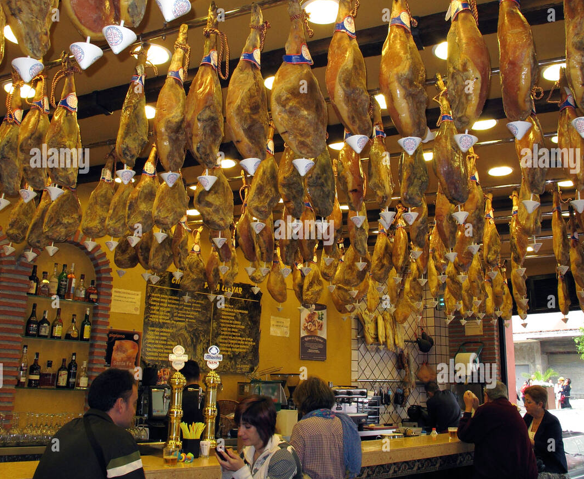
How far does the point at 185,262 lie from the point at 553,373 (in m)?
16.1

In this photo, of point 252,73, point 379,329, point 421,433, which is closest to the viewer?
point 252,73

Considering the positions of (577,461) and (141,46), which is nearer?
(141,46)

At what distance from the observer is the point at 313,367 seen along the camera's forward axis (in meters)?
9.01

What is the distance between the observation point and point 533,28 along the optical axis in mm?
3446

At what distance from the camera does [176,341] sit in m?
7.23

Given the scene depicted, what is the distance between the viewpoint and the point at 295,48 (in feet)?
7.58

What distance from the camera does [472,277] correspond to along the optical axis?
577cm

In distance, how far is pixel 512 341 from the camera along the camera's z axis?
1102cm

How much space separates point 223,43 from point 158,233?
1.32m

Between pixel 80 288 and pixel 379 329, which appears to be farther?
pixel 379 329

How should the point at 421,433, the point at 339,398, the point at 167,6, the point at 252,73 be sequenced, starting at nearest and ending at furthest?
the point at 167,6 → the point at 252,73 → the point at 421,433 → the point at 339,398

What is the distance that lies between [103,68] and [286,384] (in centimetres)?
541

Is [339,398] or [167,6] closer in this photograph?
[167,6]

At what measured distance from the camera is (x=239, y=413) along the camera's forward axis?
2727 mm

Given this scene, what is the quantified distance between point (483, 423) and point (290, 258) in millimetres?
2306

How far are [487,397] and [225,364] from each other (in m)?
4.09

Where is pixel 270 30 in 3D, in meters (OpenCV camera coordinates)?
(-0.15, -1.45, 3.60)

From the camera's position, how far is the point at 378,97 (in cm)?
439

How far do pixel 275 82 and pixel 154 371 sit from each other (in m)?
4.71

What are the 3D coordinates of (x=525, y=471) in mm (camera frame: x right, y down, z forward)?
(2000, 1984, 4256)

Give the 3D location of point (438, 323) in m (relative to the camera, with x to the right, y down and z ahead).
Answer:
(3.27, 1.87, 11.27)

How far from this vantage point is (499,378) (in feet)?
34.6
